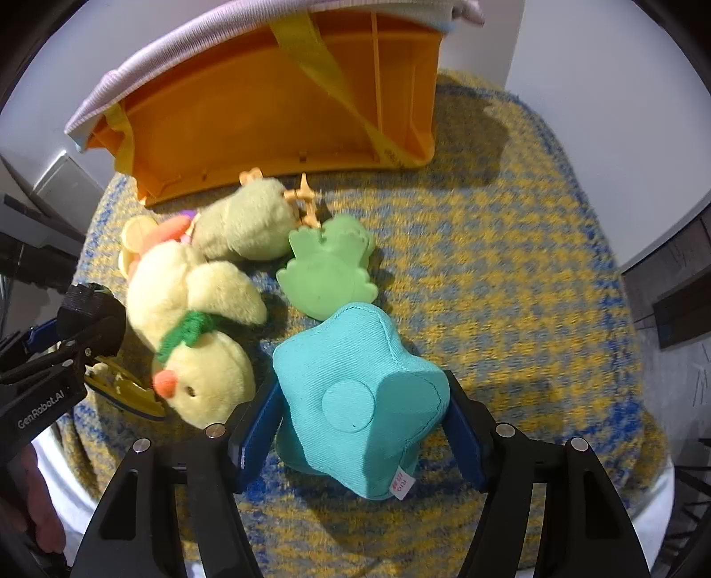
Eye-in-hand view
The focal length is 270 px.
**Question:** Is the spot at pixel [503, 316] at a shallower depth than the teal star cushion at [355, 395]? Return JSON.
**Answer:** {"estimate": false}

